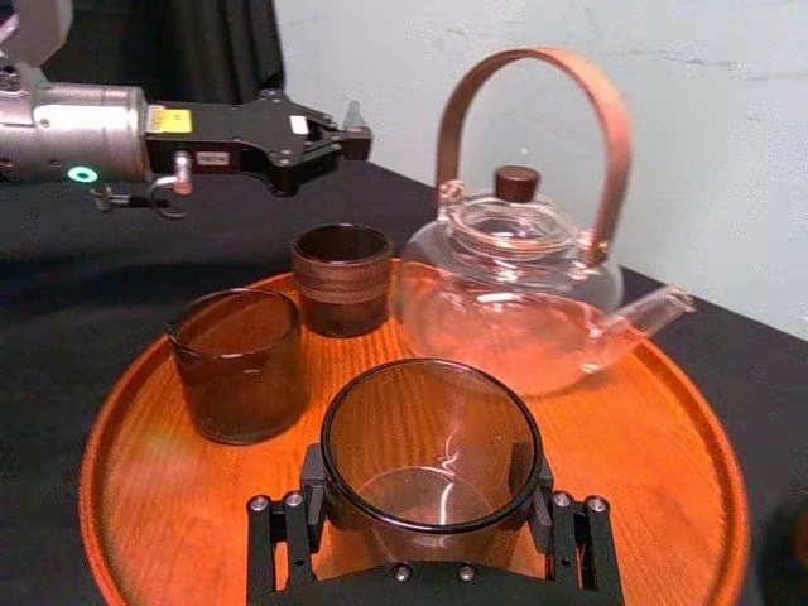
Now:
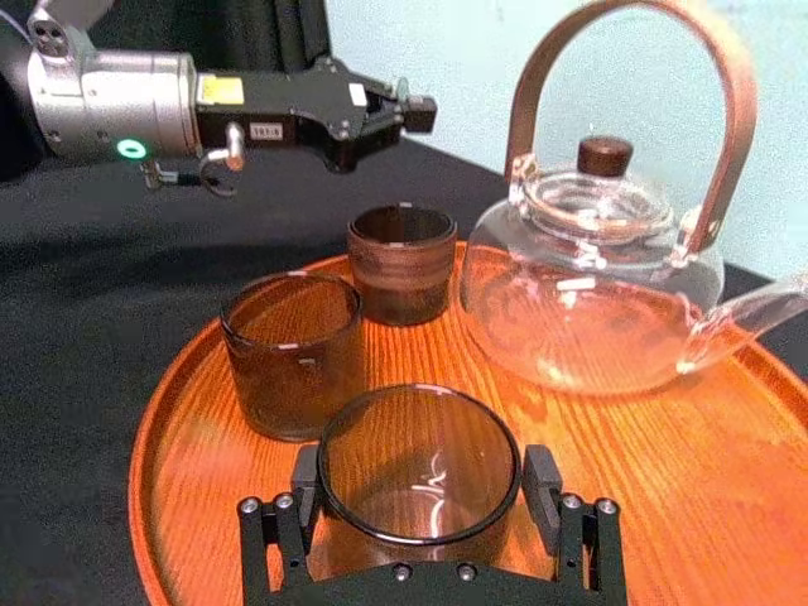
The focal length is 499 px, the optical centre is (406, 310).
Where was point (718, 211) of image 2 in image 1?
[607, 231]
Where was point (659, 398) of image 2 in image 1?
[570, 395]
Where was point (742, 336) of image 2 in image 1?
[636, 336]
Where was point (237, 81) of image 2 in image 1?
[186, 112]
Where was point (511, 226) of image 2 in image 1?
[440, 245]
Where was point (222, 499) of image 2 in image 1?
[171, 499]
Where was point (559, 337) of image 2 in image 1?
[486, 344]
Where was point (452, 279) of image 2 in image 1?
[389, 293]
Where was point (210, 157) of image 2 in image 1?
[159, 182]
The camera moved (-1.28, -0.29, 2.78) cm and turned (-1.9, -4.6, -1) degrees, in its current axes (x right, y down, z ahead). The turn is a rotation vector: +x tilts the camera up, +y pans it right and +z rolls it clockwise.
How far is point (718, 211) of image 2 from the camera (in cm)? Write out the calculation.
Same point in image 1: (607, 231)
Lens distortion: small
Corrected for the turn = (607, 231) rotated by (1.9, 4.6, 1) degrees = (658, 215)
Shift in x = 658 - 718 = -60 px
Pixels from centre = 658 - 406 = 252 px
Depth = (focal length · move right - pixels from centre · move ahead) / shift = (499 · (-1.28) - 252 · 2.78) / (-60) = (-638.72 - 700.56) / (-60) = -1339.28 / (-60) = 22.3 cm
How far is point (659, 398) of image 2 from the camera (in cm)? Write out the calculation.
Same point in image 1: (570, 395)
Lens distortion: small
Corrected for the turn = (570, 395) rotated by (1.9, 4.6, 1) degrees = (613, 384)
Shift in x = 613 - 659 = -46 px
Pixels from centre = 613 - 406 = 207 px
Depth = (focal length · move right - pixels from centre · move ahead) / shift = (499 · (-1.28) - 207 · 2.78) / (-46) = (-638.72 - 575.46) / (-46) = -1214.18 / (-46) = 26.4 cm
